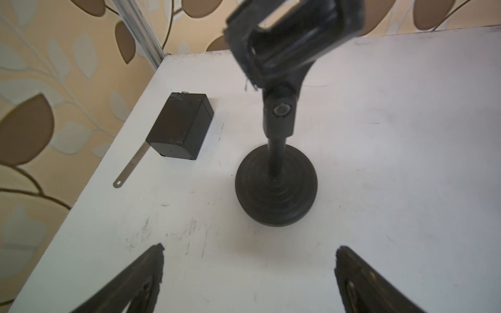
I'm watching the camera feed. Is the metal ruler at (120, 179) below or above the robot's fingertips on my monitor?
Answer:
above
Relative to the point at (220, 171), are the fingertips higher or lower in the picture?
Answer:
lower
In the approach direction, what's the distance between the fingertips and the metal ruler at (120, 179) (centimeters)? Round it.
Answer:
~19 cm
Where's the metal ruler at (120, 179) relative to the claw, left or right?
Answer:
left
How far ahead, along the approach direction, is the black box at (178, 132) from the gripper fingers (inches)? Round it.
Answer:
~7 in
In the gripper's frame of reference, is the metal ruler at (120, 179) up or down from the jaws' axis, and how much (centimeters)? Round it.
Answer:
down by 8 cm
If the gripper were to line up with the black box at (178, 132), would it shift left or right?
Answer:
left
